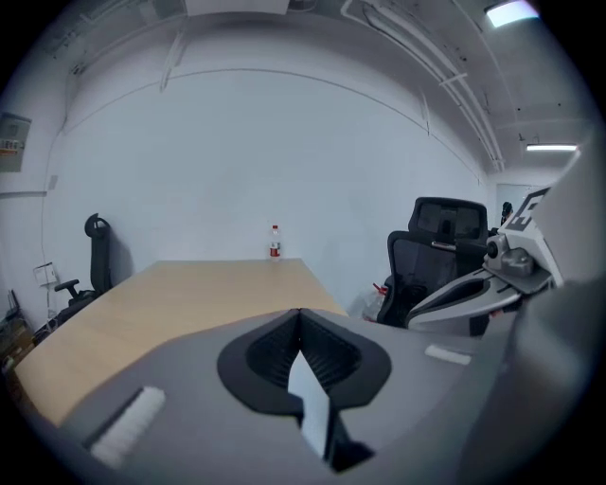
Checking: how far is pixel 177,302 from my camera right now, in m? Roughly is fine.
0.41 m
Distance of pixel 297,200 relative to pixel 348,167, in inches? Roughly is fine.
19 in
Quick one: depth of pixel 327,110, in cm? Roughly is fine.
84 cm
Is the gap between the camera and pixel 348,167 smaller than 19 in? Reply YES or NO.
NO
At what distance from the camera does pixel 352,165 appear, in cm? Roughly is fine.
97 cm
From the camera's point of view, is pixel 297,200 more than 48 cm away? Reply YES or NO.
YES
